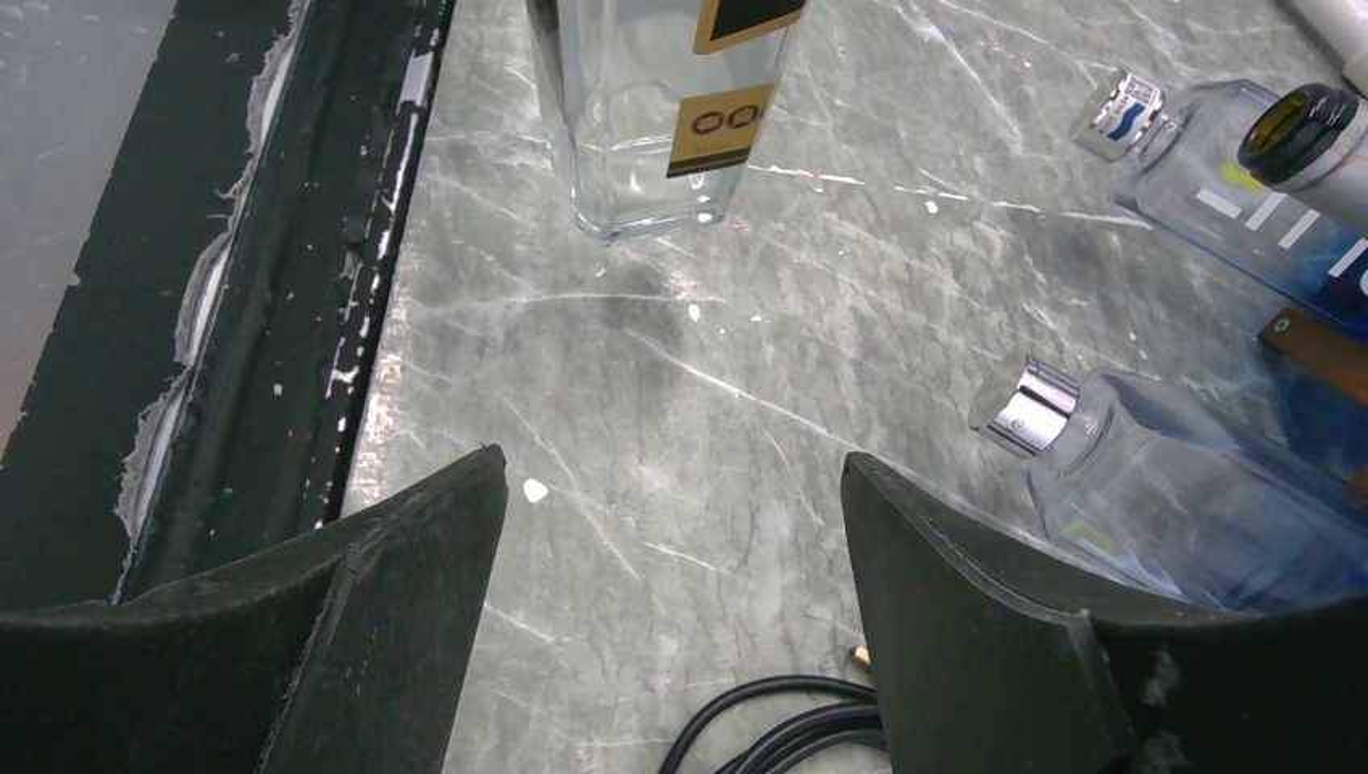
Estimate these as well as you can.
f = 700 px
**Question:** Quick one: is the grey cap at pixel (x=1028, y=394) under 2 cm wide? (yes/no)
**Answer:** no

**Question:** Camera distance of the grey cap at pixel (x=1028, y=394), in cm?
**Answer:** around 23.8 cm

